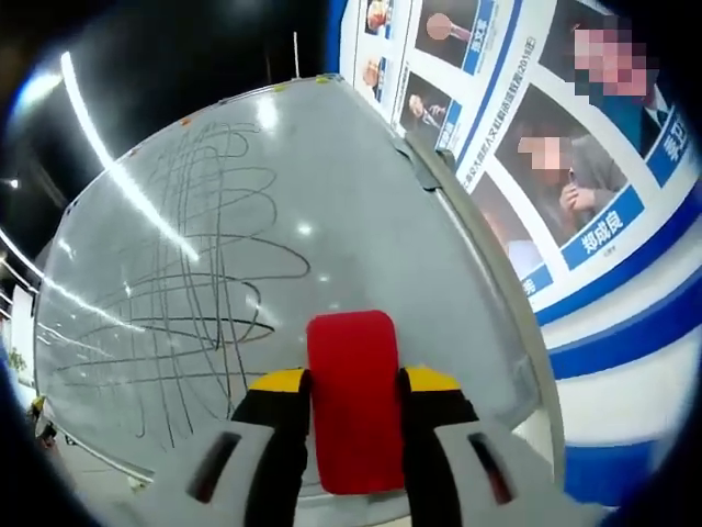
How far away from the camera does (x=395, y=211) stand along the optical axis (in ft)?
0.619

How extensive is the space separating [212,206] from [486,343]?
0.875ft

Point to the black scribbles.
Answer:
(208, 273)

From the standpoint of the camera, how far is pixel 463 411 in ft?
0.222

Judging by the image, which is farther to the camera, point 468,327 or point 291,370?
point 468,327

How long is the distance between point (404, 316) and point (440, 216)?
0.096 meters

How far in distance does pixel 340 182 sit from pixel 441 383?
7.13 inches

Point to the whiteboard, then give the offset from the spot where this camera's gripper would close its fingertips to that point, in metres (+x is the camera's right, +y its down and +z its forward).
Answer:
(362,198), offset (-0.003, -0.115, 0.067)

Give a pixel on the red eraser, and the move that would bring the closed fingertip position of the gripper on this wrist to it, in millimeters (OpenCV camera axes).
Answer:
[353,412], offset (-11, 13, -35)

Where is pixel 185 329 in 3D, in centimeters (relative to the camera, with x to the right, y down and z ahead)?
(-12.8, 4.9, 13.8)

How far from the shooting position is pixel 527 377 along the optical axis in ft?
0.403

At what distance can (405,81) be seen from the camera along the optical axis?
18.14 inches

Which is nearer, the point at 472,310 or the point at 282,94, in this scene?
the point at 472,310

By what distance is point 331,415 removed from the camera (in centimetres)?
9.2

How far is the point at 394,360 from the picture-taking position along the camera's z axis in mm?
102

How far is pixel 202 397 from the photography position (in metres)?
0.117

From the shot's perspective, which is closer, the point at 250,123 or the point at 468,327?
the point at 468,327

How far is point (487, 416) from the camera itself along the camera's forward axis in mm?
114

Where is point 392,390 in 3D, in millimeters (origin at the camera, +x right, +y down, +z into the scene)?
(18, 58, 96)

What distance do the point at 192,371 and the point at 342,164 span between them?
0.228 meters
